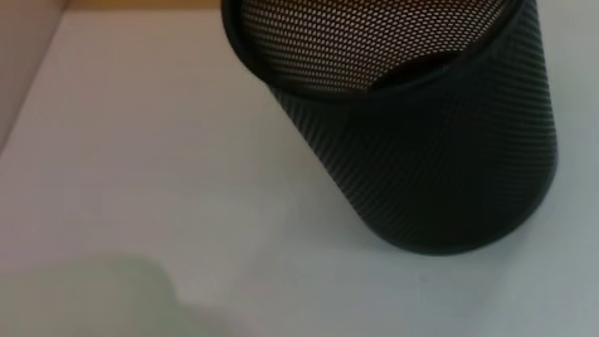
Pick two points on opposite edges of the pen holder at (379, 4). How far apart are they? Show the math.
Actual size ≈ 7.7 cm
Opposite edges: (251, 69), (540, 40)
Apparent size = sqrt((540 - 251)^2 + (69 - 40)^2) = 290 px
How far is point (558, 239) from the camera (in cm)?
25.3
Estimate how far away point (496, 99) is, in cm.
19.7
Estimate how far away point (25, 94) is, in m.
0.349
